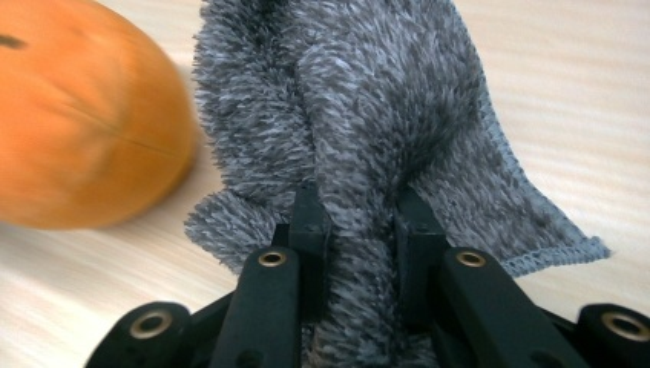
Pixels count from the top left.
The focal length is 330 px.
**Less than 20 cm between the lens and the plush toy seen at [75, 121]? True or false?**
true

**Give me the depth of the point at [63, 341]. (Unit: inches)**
Estimated at 7.2 in.

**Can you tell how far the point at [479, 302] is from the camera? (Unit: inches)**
Estimated at 2.3 in.

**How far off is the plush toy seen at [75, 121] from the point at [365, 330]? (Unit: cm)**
14.1 cm

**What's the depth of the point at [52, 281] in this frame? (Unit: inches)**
About 7.9 in.

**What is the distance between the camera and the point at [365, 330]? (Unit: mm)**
Roughly 78 mm from the viewpoint.

